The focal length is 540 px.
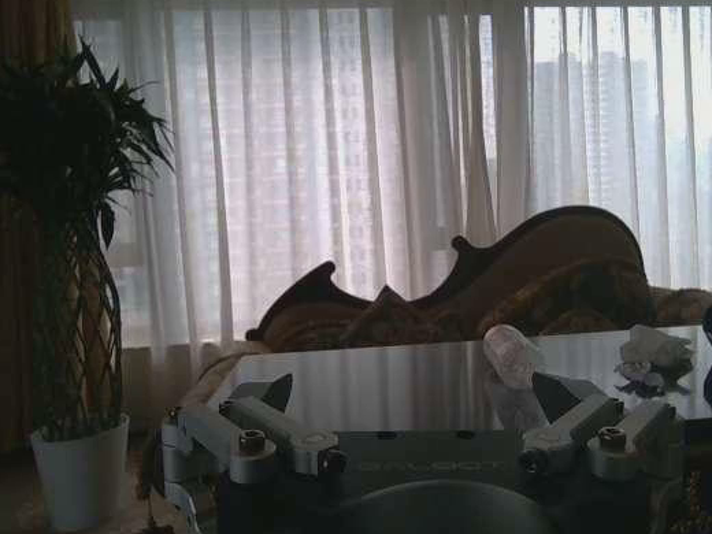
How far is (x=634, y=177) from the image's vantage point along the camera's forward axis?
2.846 meters

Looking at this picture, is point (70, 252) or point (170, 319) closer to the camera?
point (70, 252)

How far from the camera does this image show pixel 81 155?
1947mm

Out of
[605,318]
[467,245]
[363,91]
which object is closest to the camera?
[605,318]

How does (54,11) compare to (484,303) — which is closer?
(484,303)

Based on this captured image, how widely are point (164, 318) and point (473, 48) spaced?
2.119m

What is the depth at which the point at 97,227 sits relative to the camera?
86.79 inches

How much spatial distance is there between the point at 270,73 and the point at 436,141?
0.912 m

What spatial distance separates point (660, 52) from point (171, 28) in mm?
2580

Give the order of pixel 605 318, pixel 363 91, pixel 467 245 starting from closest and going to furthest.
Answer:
pixel 605 318
pixel 467 245
pixel 363 91

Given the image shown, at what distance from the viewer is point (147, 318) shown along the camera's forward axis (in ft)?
9.306

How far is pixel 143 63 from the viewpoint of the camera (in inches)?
106.60

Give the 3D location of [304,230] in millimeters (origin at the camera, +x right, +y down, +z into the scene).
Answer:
(-262, -190, 2793)

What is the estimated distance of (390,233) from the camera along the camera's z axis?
2808mm

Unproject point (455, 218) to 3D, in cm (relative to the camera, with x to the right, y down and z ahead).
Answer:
(52.4, -25.9, 281.7)

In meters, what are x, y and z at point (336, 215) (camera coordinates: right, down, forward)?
(-0.101, -0.268, 2.796)

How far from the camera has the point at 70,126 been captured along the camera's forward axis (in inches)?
74.37

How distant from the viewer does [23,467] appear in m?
2.545

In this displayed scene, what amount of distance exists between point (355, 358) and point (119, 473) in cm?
158.4

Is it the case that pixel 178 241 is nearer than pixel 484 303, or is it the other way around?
pixel 484 303

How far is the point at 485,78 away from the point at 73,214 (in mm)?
2049

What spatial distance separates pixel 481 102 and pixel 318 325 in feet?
5.101

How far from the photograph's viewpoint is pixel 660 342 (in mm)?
759
